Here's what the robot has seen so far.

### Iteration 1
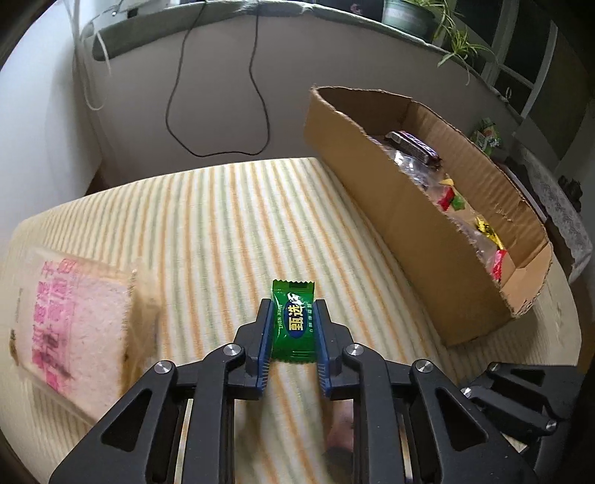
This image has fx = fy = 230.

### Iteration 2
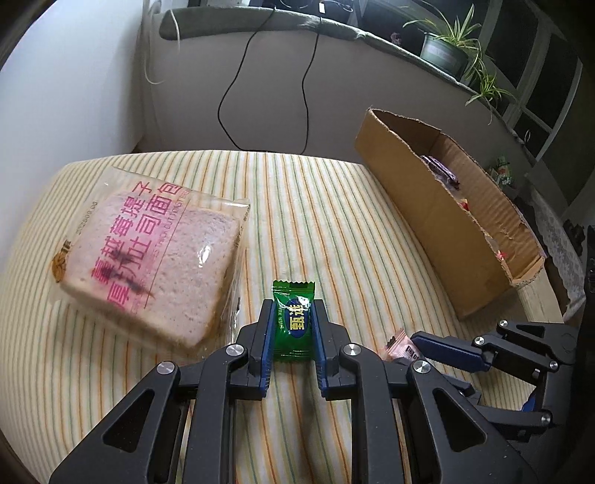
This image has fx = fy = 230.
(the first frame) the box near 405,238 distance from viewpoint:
14 centimetres.
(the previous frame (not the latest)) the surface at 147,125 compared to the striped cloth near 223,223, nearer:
The striped cloth near 223,223.
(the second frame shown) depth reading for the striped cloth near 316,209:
19 centimetres.
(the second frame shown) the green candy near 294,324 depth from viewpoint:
12 centimetres.
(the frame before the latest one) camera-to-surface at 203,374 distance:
6 centimetres.
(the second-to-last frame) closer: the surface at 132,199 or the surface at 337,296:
The surface at 337,296.
